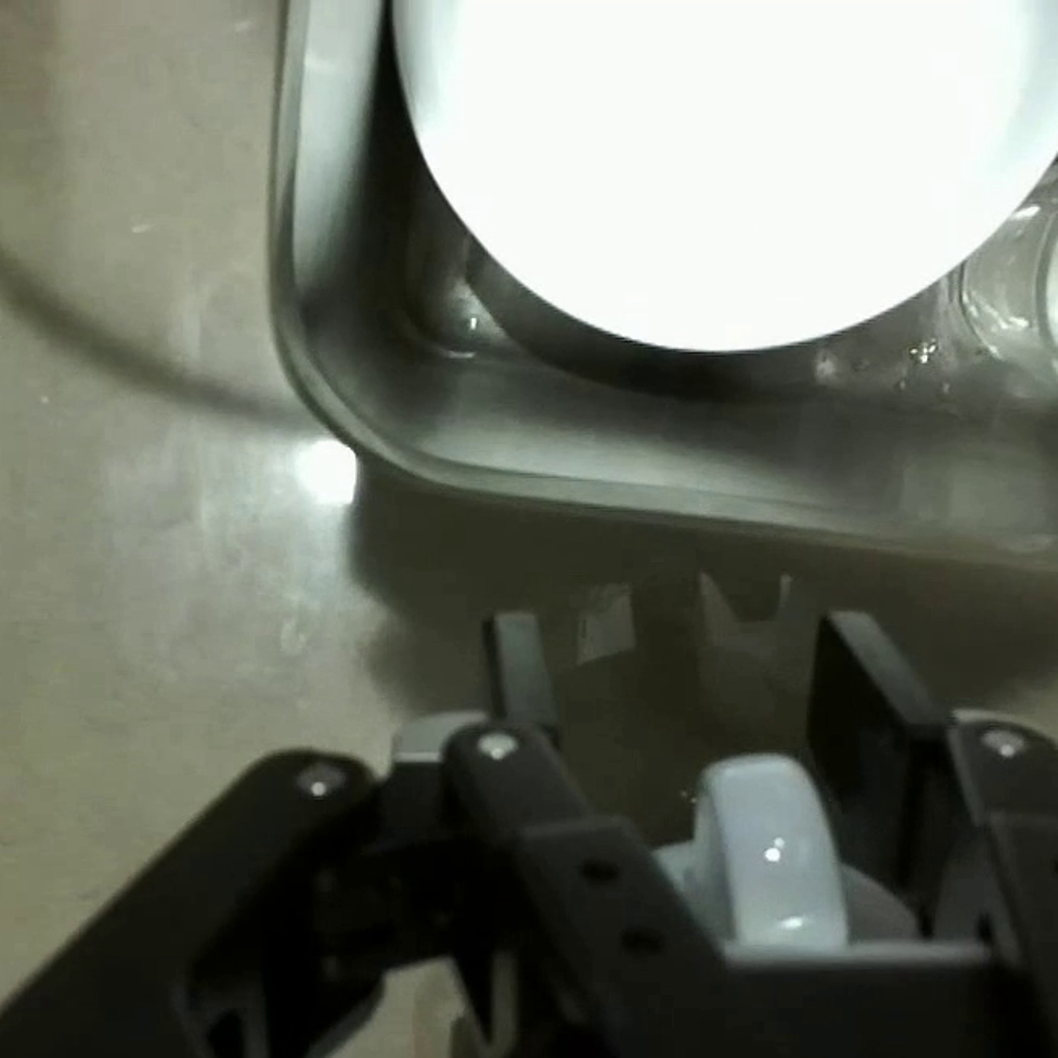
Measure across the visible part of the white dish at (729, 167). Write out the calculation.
Physical size ≈ 13.9 cm
Edges: (433, 176), (1041, 176)
Apparent size = 1041 − 433 = 608 px
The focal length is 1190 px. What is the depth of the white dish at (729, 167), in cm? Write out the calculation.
Distance from the camera = focal length × physical size / apparent size = 1190 × 13.9 / 608 = 27.2 cm
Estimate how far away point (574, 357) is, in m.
0.35
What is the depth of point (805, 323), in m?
0.28
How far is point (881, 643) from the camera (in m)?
0.16
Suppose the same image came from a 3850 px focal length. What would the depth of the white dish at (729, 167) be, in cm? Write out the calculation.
Distance from the camera = focal length × physical size / apparent size = 3850 × 13.9 / 608 = 88.0 cm
